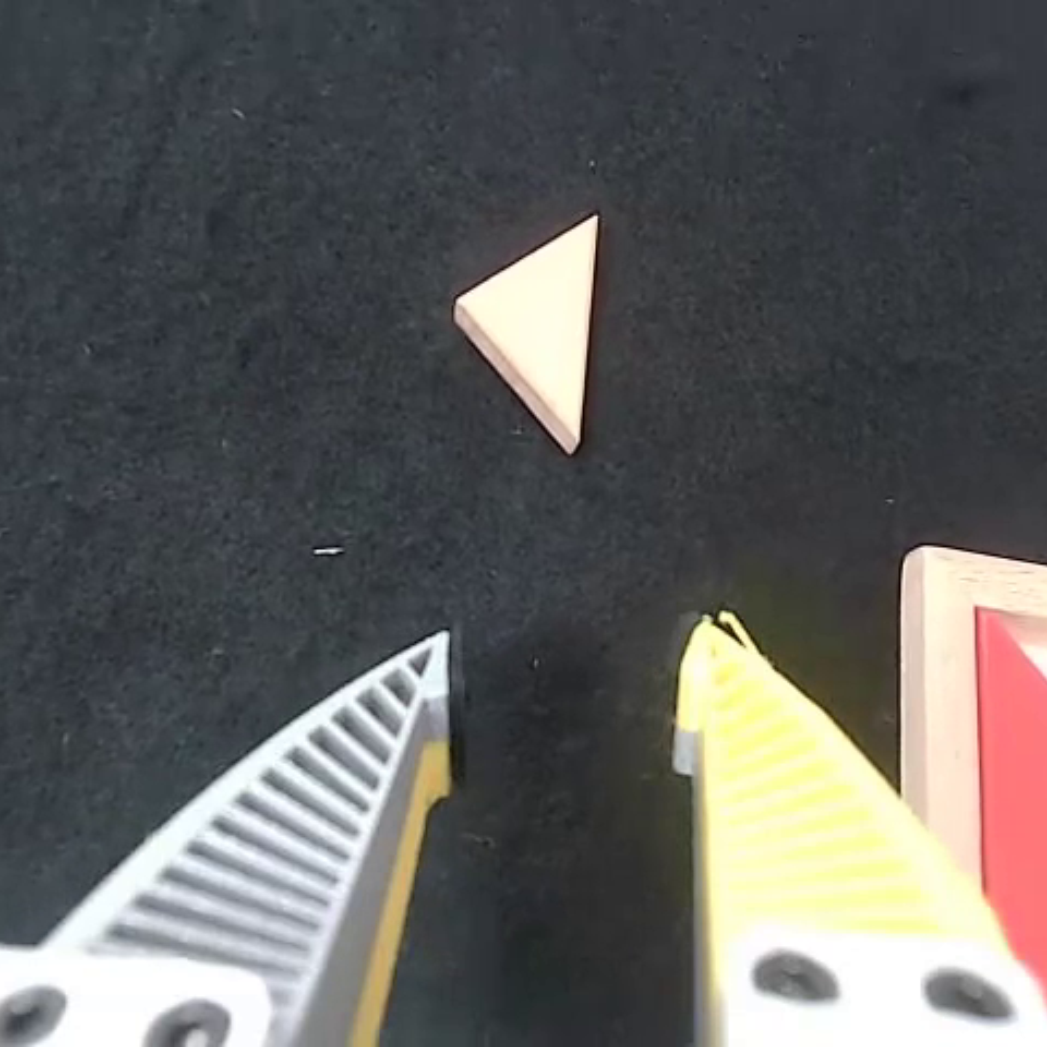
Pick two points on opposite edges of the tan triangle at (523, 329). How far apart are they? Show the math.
Real span ≈ 2.5 cm
Edge pixels: (457, 324), (589, 335)
Span in pixels = sqrt((589 - 457)^2 + (335 - 324)^2) = 132 px
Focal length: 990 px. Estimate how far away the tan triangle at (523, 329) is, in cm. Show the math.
Depth = focal length * real span / span in pixels = 990 * 2.5 / 132 = 18.8 cm
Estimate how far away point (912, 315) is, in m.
0.20
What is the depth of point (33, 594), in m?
0.16
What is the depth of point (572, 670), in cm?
17.0
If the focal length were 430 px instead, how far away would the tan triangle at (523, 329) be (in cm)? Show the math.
Depth = focal length * real span / span in pixels = 430 * 2.5 / 132 = 8.1 cm
